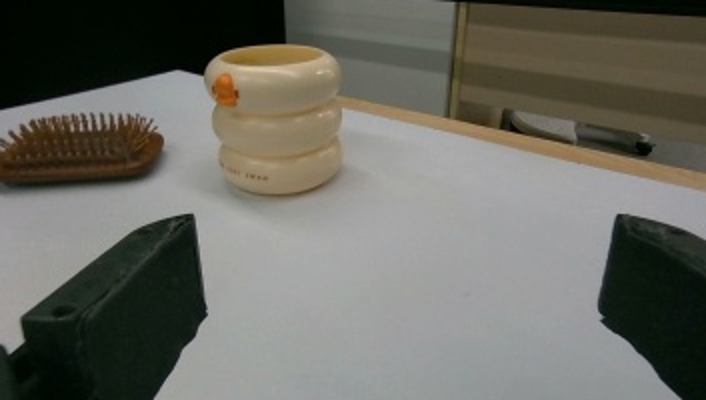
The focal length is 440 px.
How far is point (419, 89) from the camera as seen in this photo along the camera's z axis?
5.156 ft

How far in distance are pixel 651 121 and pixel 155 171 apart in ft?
4.448

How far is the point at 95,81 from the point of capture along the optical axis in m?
1.385

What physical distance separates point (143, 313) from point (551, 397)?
180mm

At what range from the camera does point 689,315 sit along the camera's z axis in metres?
0.071

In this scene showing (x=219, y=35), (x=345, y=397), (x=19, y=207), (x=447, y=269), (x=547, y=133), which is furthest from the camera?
(x=547, y=133)

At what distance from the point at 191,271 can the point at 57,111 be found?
576 millimetres

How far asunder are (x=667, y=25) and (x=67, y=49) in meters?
1.675

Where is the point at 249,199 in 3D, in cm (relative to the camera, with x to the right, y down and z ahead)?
(-8.1, -0.1, 34.0)

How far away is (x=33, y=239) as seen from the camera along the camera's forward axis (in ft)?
0.972

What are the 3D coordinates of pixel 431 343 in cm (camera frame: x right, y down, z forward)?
(3.9, 7.0, 21.2)

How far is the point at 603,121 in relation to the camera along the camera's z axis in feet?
4.294

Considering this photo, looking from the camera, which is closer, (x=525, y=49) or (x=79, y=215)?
(x=79, y=215)

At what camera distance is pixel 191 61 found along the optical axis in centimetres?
160.3

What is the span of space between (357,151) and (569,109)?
117.3cm

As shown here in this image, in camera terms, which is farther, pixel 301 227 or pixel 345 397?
pixel 301 227

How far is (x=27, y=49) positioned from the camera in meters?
1.218

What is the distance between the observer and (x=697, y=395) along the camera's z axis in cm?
7.1

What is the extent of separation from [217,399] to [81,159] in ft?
0.887

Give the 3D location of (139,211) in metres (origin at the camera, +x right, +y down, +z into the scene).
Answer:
(-0.159, 0.008, 0.326)

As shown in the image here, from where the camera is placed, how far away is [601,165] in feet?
1.423

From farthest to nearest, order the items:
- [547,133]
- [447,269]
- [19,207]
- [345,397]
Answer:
[547,133], [19,207], [447,269], [345,397]
